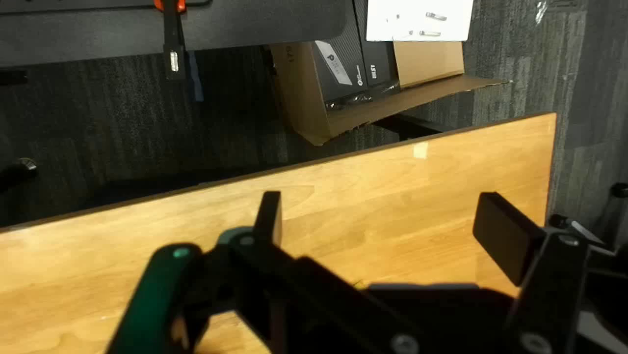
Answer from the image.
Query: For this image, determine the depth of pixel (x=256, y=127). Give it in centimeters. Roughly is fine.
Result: Roughly 123 cm from the viewpoint.
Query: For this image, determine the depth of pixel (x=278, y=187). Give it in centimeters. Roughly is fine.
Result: Roughly 49 cm from the viewpoint.
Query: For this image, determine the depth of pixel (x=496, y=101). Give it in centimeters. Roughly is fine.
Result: Roughly 142 cm from the viewpoint.
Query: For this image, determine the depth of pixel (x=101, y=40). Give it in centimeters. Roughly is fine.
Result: Roughly 47 cm from the viewpoint.
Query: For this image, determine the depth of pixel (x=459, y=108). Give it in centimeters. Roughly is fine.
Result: Roughly 139 cm from the viewpoint.
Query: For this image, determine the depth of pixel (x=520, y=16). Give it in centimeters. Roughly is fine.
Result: Roughly 134 cm from the viewpoint.
